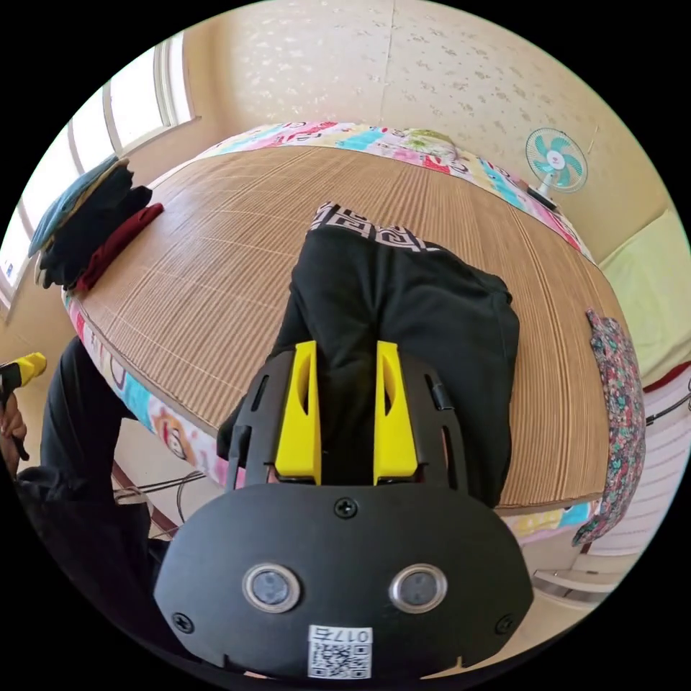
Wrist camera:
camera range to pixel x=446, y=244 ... 29.0 cm.
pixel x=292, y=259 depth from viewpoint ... 23.9 cm.
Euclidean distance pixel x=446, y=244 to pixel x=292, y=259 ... 25.4 cm.
